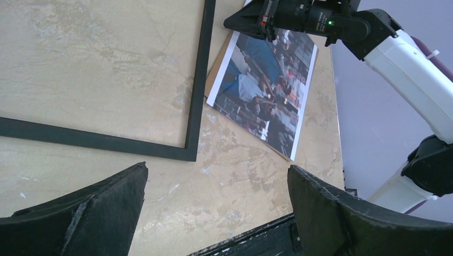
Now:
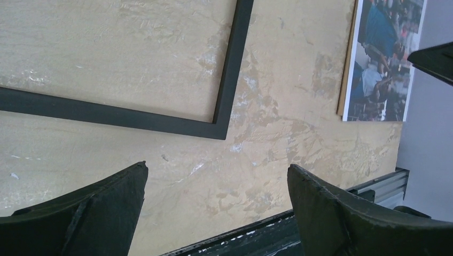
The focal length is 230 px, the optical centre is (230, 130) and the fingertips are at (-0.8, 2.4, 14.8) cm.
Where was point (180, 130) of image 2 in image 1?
[160, 153]
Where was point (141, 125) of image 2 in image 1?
[128, 149]
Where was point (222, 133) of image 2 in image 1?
[193, 156]
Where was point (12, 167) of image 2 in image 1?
[21, 187]
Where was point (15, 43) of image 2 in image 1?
[37, 92]
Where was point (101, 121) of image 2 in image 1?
[98, 146]
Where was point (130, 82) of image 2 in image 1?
[120, 119]
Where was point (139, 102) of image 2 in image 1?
[126, 133]
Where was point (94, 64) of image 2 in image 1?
[93, 106]
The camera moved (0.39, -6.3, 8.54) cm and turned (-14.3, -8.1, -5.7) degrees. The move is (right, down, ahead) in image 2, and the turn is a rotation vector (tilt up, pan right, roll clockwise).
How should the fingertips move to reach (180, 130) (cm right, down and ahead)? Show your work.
In image 1: (160, 153)
Lens distortion: small
Without the rotation = (160, 153) rotated by (14.3, 8.1, 5.7) degrees = (195, 90)
Shift in y = 90 - 130 = -40 px
Pixels from centre = 90 - 130 = -40 px
Depth = (focal length · move down - pixels from centre · move ahead) / shift = (230 · (-6.3) - (-40) · 8.54) / (-40) = (-1449 - (-341.6)) / (-40) = -1107.4 / (-40) = 27.7 cm
Right of the camera = (x - centre x) · depth / focal length = (180 - 230) · 27.7 / 230 = -6.0 cm
Down from the camera = (y - centre y) · depth / focal length = (130 - 130) · 27.7 / 230 = 0.0 cm
Offset = (right, down, depth) - fingertips = (-6.0, 0.0, 27.7) - (-0.8, 2.4, 14.8) = (-5.2, -2.4, 12.9) cm
Between the fingers? no
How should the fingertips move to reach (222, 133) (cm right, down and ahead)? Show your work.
In image 1: (193, 156)
Lens distortion: small
Without the rotation = (193, 156) rotated by (14.3, 8.1, 5.7) degrees = (226, 96)
Shift in y = 96 - 133 = -37 px
Pixels from centre = 96 - 130 = -34 px
Depth = (focal length · move down - pixels from centre · move ahead) / shift = (230 · (-6.3) - (-34) · 8.54) / (-37) = (-1449 - (-290.36)) / (-37) = -1158.64 / (-37) = 31.3 cm
Right of the camera = (x - centre x) · depth / focal length = (222 - 230) · 31.3 / 230 = -1.1 cm
Down from the camera = (y - centre y) · depth / focal length = (133 - 130) · 31.3 / 230 = 0.4 cm
Offset = (right, down, depth) - fingertips = (-1.1, 0.4, 31.3) - (-0.8, 2.4, 14.8) = (-0.3, -2.0, 16.5) cm
Between the fingers? no
